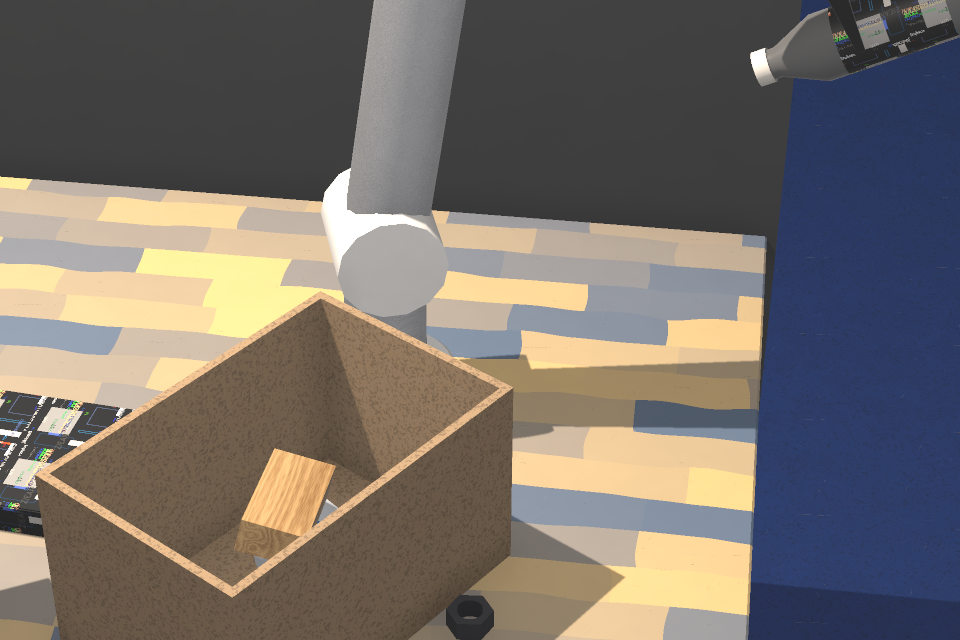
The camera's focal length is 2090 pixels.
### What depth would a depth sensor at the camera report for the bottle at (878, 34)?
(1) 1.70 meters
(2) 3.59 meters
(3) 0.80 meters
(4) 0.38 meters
1

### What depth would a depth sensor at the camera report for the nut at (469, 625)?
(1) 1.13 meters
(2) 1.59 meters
2

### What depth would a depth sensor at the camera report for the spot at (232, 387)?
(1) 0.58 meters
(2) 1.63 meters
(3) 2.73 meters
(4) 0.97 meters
2

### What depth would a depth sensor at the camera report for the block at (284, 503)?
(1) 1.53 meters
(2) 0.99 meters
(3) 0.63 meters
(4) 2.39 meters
1

